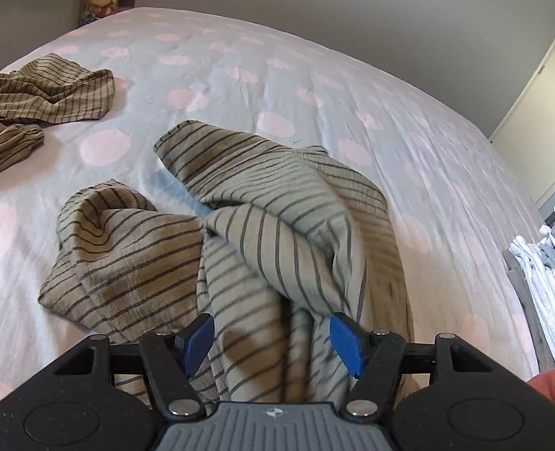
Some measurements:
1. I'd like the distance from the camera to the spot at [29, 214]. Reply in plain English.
22.3 cm from the camera.
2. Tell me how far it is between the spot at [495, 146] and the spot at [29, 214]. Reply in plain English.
272.1 cm or so.
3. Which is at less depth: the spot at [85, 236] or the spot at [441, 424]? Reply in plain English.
The spot at [441, 424] is nearer.
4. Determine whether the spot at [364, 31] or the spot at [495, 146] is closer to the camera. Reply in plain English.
Going with the spot at [364, 31].
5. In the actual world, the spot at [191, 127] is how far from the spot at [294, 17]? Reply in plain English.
About 182.2 cm, straight-line.
